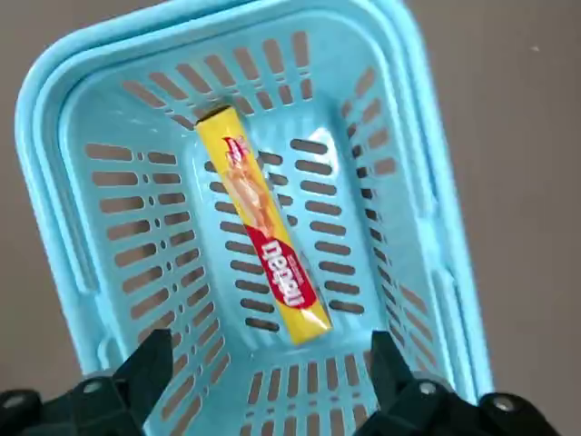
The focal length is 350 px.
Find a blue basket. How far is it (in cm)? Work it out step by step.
Pixel: (440, 228)
Edge pixels: (50, 265), (453, 175)
Span in pixels = √((453 − 50)² + (265 − 175)²) = 413 px
Physical span ≈ 23.6 cm
Depth = focal length × physical span / span in pixels = 350 × 23.6 / 413 = 20.0 cm
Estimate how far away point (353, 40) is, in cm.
21.1
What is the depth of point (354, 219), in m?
0.369
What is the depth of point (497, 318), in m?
0.373
